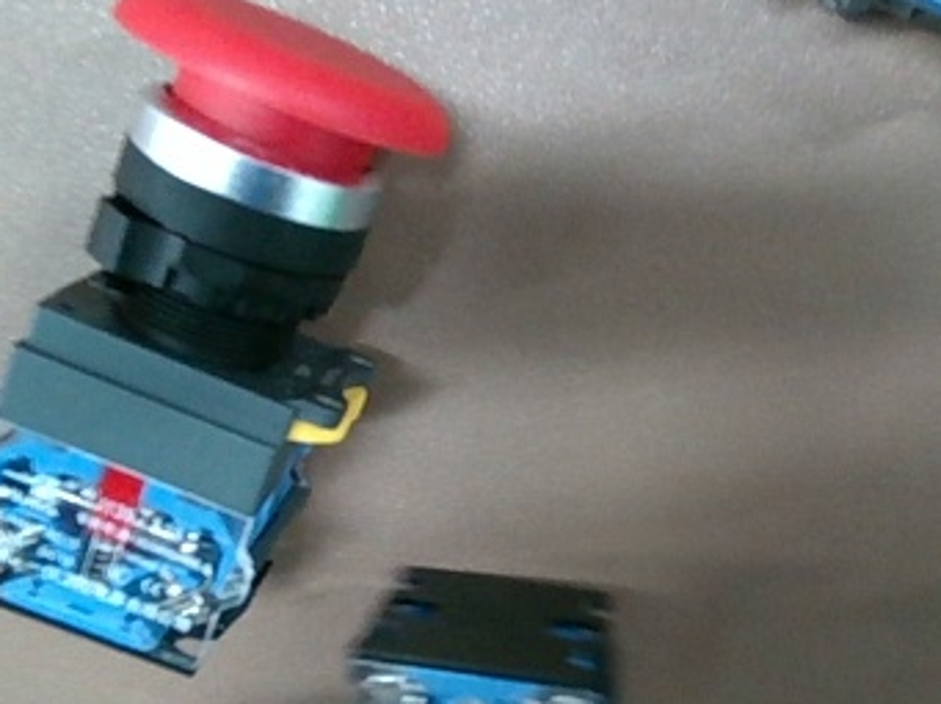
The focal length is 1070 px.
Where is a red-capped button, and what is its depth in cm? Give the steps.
Location: (271, 86)
Edges: (117, 16), (426, 157)
Size in pixels = √((426 - 117)² + (157 - 16)²) = 340 px
True size ≈ 3.6 cm
Distance from the camera = focal length · true size / size in pixels = 1070 · 3.6 / 340 = 11.3 cm
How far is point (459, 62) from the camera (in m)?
0.144
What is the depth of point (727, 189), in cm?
15.0
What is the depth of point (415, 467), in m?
0.160
